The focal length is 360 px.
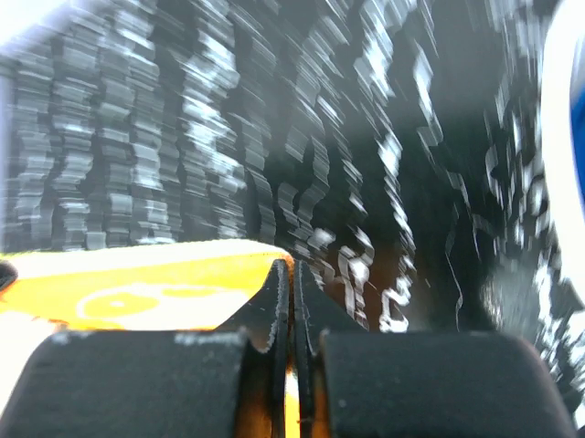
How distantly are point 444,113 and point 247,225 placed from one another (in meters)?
0.227

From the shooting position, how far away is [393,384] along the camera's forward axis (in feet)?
0.102

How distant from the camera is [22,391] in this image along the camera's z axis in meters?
0.031

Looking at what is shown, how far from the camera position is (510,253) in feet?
0.928

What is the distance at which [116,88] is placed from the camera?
1.708ft

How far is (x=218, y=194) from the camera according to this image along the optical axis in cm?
42.1

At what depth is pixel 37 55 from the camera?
0.626 meters

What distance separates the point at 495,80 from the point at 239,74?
269 mm

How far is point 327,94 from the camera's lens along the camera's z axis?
14.38 inches

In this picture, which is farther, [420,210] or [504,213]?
[420,210]

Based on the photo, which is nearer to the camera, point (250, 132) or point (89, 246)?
point (250, 132)

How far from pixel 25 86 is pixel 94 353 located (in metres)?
0.809

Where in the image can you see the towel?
[137,292]

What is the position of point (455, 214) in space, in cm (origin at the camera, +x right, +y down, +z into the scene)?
(13.6, -0.7, 30.3)

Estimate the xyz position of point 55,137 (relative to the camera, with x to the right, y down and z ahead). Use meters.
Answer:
(-0.397, -0.141, 0.583)

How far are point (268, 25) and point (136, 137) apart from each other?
0.235m

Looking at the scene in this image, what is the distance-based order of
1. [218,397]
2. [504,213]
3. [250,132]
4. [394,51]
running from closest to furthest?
1. [218,397]
2. [504,213]
3. [394,51]
4. [250,132]

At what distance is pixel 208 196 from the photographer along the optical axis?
0.427m
